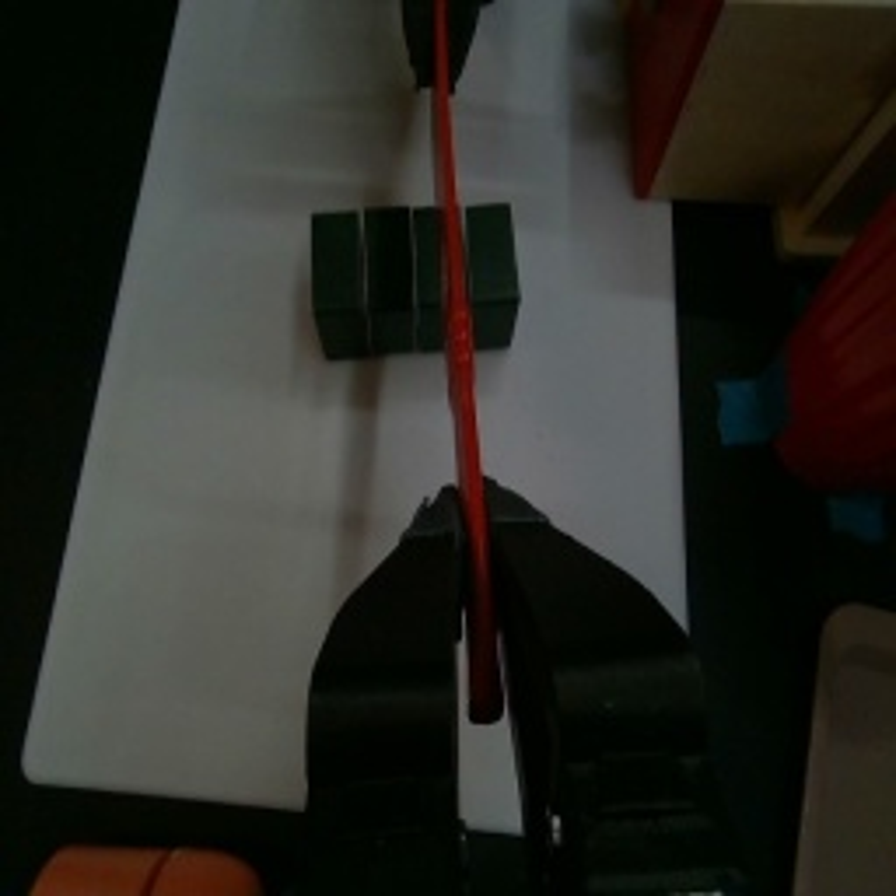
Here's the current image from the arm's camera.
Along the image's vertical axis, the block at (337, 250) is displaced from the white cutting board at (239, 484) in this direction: up.
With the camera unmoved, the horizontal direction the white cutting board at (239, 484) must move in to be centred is right.
